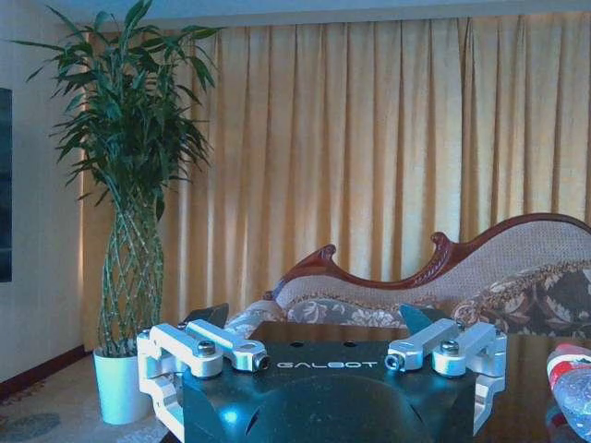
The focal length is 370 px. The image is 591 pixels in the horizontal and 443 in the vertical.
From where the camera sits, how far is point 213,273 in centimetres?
253.1

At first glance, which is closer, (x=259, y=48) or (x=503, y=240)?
(x=503, y=240)

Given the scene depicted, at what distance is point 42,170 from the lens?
89.37 inches

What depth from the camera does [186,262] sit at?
2538mm

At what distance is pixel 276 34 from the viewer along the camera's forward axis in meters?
2.471

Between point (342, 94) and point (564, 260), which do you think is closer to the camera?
point (564, 260)

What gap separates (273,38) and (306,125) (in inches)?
25.47

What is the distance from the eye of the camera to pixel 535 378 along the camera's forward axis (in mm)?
501

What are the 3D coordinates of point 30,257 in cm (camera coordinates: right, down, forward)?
(-162.0, 18.8, 219.6)

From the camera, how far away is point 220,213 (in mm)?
2530

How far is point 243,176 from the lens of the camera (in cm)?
251.0

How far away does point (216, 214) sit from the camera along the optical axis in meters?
2.533

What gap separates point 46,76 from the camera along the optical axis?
2.266 m

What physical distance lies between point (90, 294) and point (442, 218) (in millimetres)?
2505

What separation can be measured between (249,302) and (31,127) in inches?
68.09

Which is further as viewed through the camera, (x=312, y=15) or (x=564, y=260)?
(x=312, y=15)

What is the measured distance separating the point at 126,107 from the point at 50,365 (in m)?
1.768

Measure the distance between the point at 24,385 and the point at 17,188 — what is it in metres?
1.167

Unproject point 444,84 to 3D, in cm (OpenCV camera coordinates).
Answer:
(95.5, -91.8, 233.9)

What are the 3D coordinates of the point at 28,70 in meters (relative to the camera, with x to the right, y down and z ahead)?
(-1.582, -0.917, 2.123)

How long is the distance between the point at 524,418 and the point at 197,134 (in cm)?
194.4
